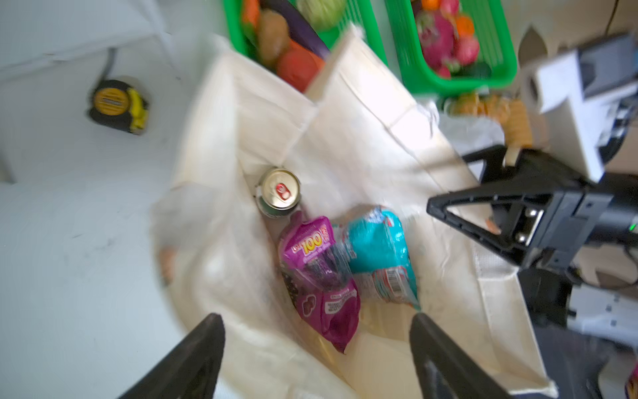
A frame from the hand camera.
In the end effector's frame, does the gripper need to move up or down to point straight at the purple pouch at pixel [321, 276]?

down

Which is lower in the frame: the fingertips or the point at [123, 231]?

the fingertips

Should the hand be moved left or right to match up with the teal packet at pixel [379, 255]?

right

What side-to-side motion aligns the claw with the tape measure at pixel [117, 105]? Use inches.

12.2 inches to the left

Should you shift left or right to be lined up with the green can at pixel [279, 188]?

left

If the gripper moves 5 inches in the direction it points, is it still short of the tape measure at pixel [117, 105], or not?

yes

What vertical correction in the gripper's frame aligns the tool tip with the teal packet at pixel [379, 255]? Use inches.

4.3 inches down

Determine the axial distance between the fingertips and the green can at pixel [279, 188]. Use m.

0.221 meters

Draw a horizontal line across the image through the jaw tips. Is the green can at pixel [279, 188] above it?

yes

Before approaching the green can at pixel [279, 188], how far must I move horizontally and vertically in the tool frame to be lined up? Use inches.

2.0 inches to the left, 1.5 inches down

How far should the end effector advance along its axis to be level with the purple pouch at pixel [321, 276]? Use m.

0.162 meters

